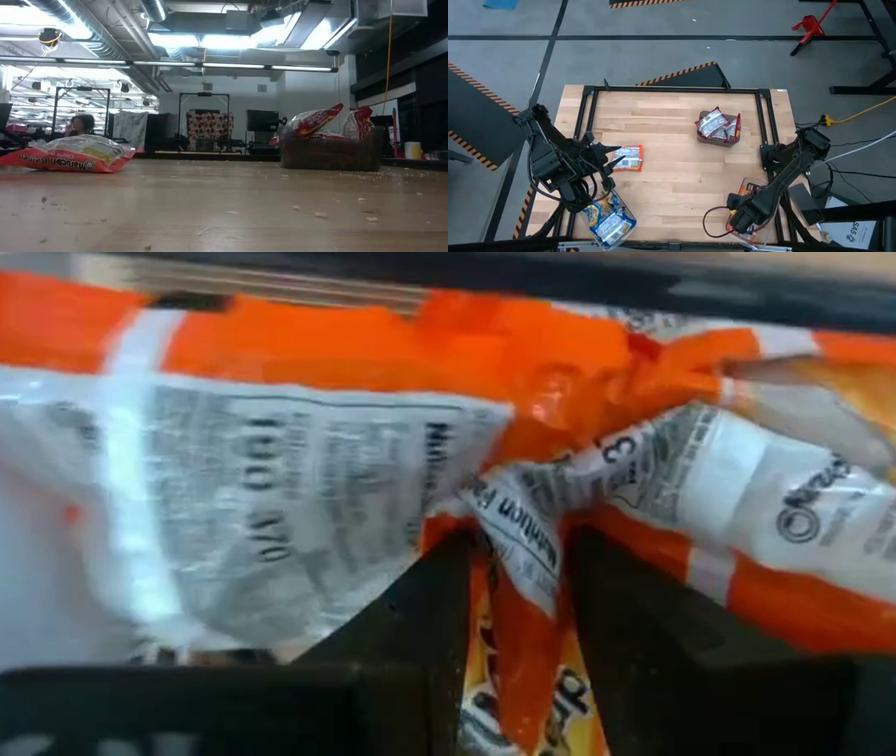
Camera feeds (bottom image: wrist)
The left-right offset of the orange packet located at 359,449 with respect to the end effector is 3 cm left.
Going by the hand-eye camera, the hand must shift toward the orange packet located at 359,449 up.
